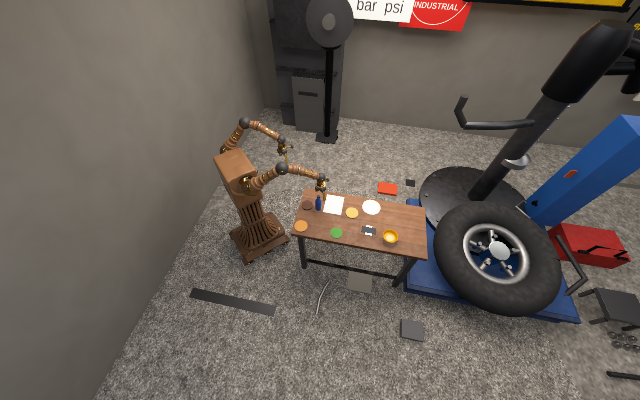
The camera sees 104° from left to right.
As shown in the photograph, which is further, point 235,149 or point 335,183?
point 335,183

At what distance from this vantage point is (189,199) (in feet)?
9.347

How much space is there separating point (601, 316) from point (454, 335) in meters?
1.496

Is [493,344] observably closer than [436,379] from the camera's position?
No

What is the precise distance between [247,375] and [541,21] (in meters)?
4.750

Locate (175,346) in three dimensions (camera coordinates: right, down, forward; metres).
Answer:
(-1.309, 1.328, 2.276)

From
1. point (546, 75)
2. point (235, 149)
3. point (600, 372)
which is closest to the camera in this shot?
point (235, 149)

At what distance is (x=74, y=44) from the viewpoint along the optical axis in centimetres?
151.8

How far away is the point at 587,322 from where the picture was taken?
7.911ft

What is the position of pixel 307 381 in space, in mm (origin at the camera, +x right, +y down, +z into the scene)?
(-106, 1536, 2126)

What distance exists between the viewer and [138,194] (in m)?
2.155

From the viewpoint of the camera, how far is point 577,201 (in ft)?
7.753

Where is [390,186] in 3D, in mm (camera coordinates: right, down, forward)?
(946, -181, 3369)

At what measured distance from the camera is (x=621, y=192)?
3377 mm

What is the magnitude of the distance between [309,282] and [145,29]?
2.616m

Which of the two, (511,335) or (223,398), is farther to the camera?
(511,335)

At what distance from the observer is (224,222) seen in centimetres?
306.6

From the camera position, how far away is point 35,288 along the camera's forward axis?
152.9cm

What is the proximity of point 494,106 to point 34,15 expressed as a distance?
4.706m

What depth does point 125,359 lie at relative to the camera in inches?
87.18

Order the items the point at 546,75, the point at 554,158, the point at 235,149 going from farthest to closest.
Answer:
the point at 554,158
the point at 546,75
the point at 235,149

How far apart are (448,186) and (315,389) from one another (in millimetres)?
2512

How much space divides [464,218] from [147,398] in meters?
3.175
